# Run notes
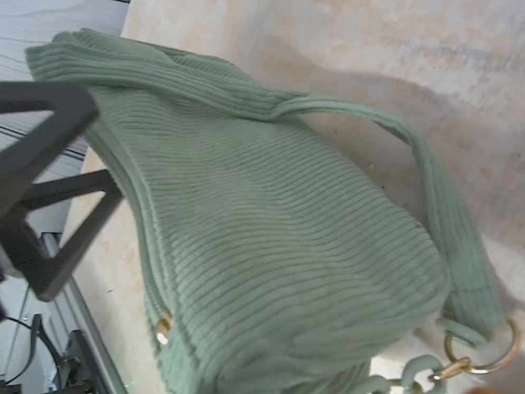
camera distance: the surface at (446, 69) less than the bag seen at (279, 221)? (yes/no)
No

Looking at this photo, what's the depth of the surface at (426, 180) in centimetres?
Depth: 16.6cm.

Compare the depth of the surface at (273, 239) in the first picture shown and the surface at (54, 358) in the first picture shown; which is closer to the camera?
The nearer one is the surface at (273, 239) in the first picture shown.

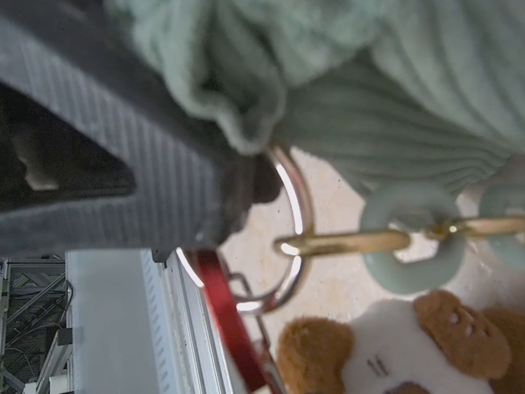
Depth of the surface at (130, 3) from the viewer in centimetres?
The depth is 4.9cm.

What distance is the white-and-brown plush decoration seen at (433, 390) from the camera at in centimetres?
Its depth is about 9.8cm.

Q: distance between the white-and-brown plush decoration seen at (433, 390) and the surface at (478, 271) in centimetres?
Somewhere around 5.6cm.

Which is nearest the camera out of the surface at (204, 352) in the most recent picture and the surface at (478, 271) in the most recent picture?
The surface at (478, 271) in the most recent picture, it seems.

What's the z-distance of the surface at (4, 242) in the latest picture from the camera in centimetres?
The depth is 6.9cm.

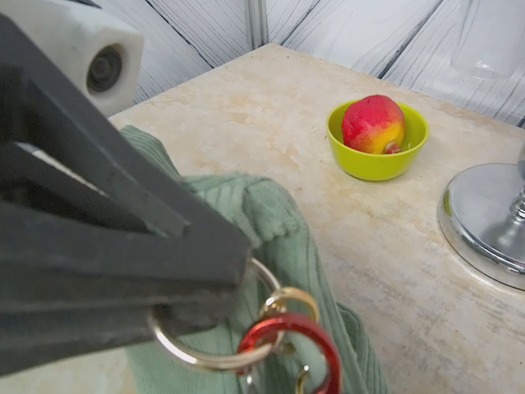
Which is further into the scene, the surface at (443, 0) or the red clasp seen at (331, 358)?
The surface at (443, 0) is more distant.

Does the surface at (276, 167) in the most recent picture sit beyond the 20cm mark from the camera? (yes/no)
Yes

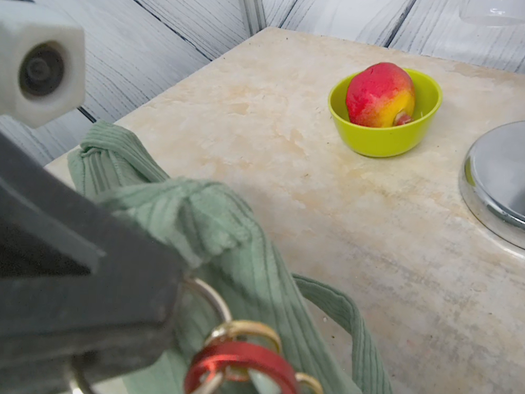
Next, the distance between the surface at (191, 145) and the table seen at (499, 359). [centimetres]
Somewhere around 35.6cm.

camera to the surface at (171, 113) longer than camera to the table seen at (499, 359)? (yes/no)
Yes

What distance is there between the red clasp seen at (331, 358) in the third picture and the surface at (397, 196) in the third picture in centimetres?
It's about 31.3cm.

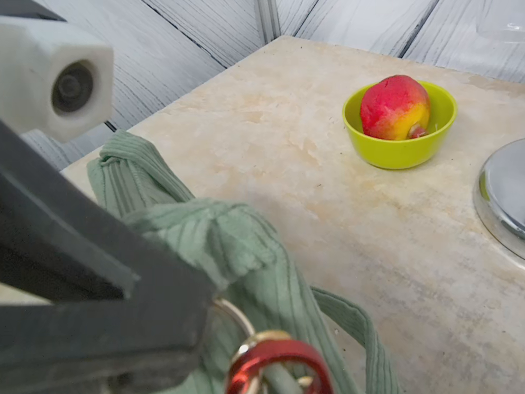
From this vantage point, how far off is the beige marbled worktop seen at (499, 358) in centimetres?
Looks like 22.2cm.

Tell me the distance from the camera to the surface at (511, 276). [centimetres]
25.6cm, roughly.

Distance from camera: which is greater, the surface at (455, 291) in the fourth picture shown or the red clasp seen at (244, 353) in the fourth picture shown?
The more distant is the surface at (455, 291) in the fourth picture shown.

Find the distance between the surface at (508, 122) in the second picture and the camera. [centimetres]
Estimated at 5.5cm.

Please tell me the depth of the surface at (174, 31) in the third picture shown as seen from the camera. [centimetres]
Looks like 58.2cm.

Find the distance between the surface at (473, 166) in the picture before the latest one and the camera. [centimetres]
About 29.8cm from the camera.

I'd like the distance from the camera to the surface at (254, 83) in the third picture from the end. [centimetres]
Estimated at 56.1cm.

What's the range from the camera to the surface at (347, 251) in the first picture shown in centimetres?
Roughly 14.0cm.

